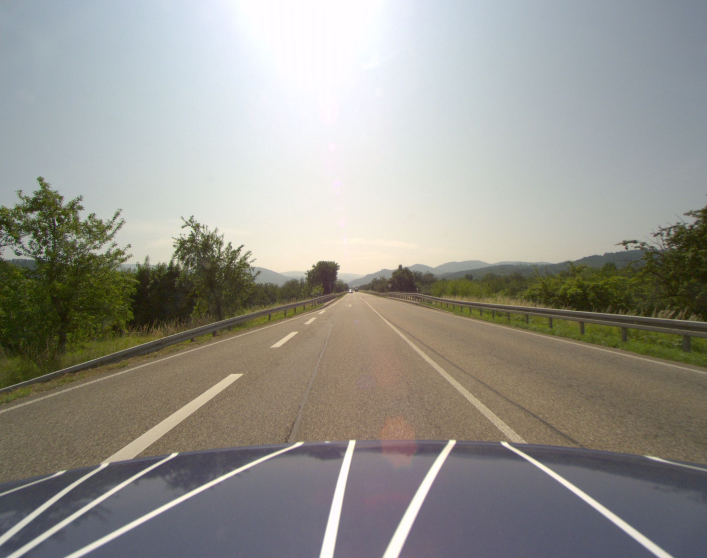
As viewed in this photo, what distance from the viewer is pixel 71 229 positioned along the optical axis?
29.2 ft

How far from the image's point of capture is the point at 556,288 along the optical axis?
2204 centimetres

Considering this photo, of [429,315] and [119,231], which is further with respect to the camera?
[429,315]

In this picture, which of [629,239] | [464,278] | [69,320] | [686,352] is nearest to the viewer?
[686,352]

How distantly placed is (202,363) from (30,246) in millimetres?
6720

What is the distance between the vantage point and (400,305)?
25.5 metres

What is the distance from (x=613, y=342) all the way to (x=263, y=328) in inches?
507

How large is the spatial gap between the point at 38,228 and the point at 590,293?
26061mm

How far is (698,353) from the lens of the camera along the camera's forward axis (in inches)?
285

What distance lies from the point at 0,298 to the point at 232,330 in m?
8.36

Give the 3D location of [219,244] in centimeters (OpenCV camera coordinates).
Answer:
(-769, -196, 1705)

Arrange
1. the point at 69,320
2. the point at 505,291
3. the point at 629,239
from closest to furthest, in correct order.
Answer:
the point at 69,320
the point at 629,239
the point at 505,291

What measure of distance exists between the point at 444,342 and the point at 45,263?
1220 centimetres

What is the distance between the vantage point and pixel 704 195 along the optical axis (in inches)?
501

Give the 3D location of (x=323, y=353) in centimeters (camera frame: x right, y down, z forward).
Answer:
(-81, 202, 790)

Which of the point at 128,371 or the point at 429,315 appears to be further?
the point at 429,315

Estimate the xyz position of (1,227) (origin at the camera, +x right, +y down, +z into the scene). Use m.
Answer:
(-9.03, -1.32, 7.63)

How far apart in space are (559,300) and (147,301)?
139ft

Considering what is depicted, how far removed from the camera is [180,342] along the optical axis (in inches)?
377

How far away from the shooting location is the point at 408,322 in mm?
13849

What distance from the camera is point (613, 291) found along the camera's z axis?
65.9ft

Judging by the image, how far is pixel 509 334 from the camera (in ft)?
33.4

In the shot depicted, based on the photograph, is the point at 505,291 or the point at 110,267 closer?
the point at 110,267
